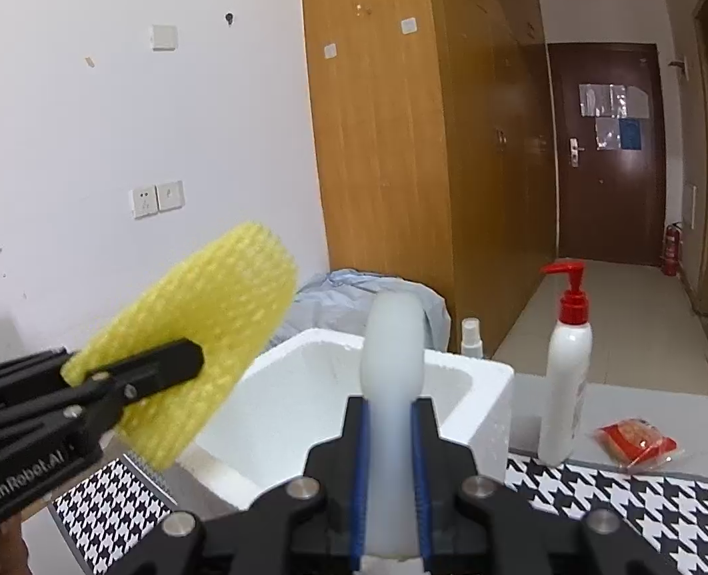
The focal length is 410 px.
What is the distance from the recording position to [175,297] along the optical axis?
16.0 centimetres

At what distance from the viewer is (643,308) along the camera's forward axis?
2240mm

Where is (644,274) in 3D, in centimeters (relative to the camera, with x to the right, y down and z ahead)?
(243.6, -13.8, 281.9)

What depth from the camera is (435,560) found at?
6.3 cm

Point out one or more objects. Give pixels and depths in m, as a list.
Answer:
- red packet [639,440]: 0.310 m
- box [495,384]: 0.229 m
- pump bottle [565,377]: 0.311 m
- white foam sheet roll [393,357]: 0.135 m
- wardrobe [389,117]: 1.422 m

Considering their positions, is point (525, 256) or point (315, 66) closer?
point (315, 66)

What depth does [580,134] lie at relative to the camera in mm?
3057

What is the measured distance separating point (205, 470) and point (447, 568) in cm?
15.7

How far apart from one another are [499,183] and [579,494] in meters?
1.802

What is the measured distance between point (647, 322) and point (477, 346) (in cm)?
237.7

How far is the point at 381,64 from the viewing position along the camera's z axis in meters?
1.363

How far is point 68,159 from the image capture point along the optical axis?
0.876 m

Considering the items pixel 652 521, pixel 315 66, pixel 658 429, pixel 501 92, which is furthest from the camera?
pixel 501 92

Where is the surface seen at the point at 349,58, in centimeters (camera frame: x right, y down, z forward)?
(-3.3, -90.0, 142.6)

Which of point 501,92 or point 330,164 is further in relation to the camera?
point 501,92

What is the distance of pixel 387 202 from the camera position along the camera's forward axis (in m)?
1.547

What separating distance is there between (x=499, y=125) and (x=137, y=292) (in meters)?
1.735

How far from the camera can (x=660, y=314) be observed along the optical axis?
2118mm
